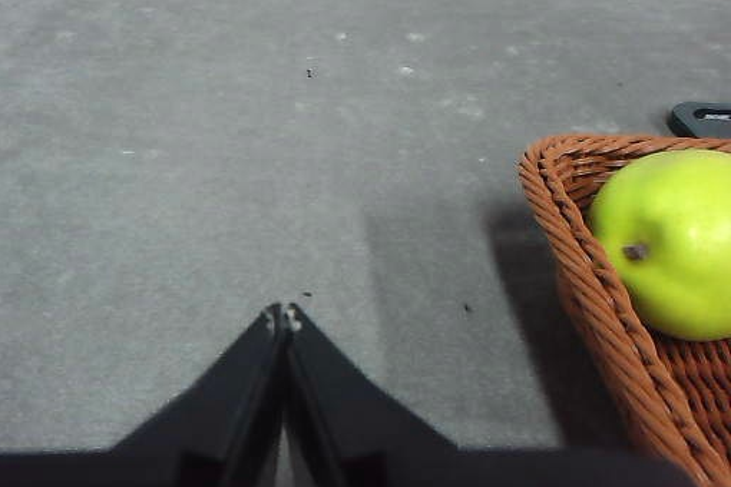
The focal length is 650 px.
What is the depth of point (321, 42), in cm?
55.6
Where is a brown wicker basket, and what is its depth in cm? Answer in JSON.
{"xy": [668, 386], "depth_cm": 18.2}
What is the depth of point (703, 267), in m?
0.225
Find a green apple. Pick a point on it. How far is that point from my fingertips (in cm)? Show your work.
Where the fingertips would meet: at (282, 325), depth ≈ 13.3 cm
Green apple: at (660, 218), depth ≈ 23.3 cm
Ahead = object depth − fingertip depth = 23.3 − 13.3 = 10.0 cm
Right of the fingertips ≈ 13.4 cm
Down from the fingertips ≈ -1.8 cm
Distance = √(ahead² + right² + down²) = √(10.0² + 13.4² + (-1.8)²) = 16.8 cm
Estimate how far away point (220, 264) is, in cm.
31.8
